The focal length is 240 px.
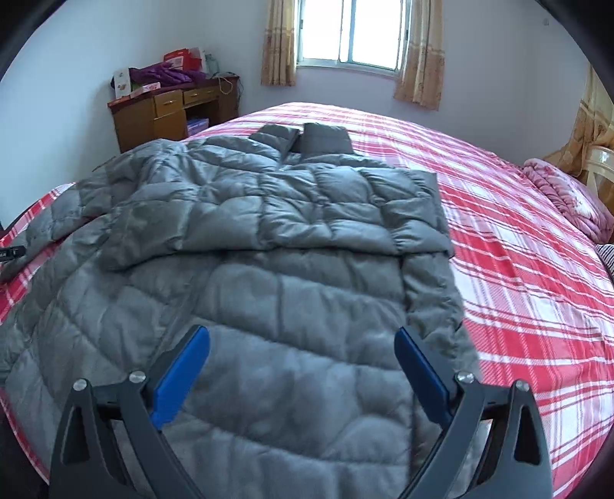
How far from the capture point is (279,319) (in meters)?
0.17

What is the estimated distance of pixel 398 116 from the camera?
1713 mm

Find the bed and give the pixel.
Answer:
[517, 268]

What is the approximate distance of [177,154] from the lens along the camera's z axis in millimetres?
315

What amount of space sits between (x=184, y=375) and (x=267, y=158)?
359mm

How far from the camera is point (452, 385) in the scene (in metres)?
0.06

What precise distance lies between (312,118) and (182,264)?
0.82 metres

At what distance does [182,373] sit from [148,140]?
6.116 feet

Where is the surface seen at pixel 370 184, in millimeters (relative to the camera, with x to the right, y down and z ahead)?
(95, -103, 294)

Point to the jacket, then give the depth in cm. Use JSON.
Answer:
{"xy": [268, 238], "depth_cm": 21.6}

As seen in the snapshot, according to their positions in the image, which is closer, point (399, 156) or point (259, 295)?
point (259, 295)

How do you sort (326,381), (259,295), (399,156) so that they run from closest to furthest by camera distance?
(326,381), (259,295), (399,156)

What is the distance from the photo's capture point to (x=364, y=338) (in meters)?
0.16

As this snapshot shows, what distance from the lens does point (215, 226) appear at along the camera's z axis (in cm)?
21.5

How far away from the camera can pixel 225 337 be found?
0.15 m

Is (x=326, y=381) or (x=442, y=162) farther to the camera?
(x=442, y=162)

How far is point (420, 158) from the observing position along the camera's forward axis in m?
0.52

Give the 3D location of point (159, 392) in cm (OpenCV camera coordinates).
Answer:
(-4.7, 4.4, 6.0)

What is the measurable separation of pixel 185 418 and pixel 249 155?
1.229 feet
